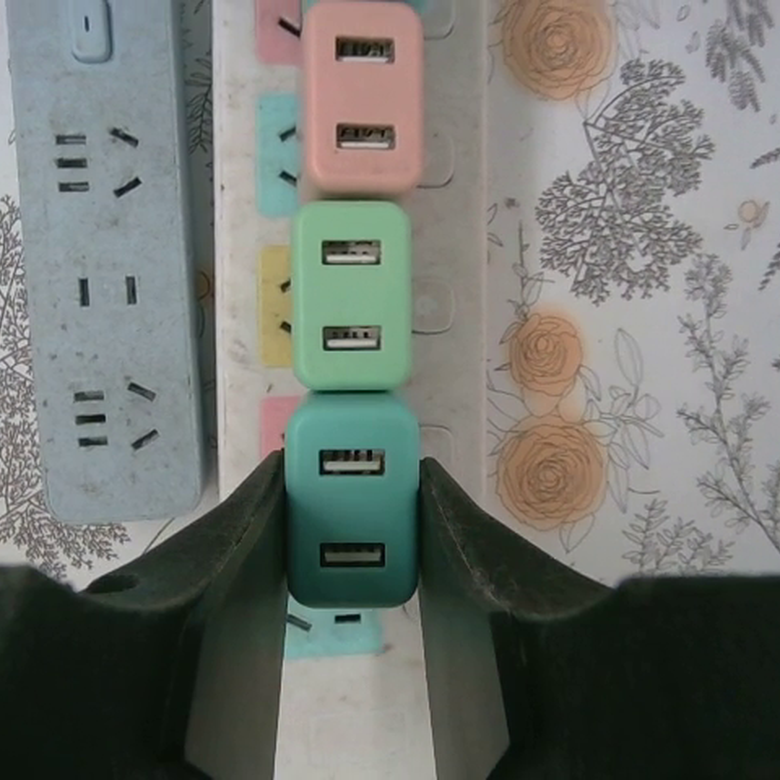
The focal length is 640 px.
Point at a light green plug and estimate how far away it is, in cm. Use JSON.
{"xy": [351, 293], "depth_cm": 13.7}
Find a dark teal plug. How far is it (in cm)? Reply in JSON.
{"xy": [351, 506], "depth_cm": 12.4}
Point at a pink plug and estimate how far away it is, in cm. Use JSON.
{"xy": [359, 98], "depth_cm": 13.4}
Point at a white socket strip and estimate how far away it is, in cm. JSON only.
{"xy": [465, 244], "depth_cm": 18.5}
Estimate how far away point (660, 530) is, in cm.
22.8
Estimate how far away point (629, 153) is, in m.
0.220
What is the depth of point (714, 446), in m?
0.229
